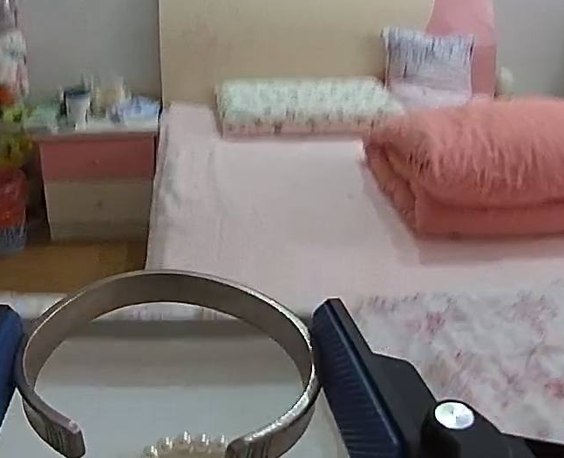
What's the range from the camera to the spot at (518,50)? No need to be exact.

Depth: 2.3 m.

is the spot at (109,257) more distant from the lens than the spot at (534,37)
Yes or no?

no

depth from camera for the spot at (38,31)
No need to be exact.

The spot at (38,31) sits about 2.0 m away.

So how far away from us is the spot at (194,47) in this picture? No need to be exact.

That's 2.0 m.

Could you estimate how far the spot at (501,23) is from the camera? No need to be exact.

About 2.3 m.

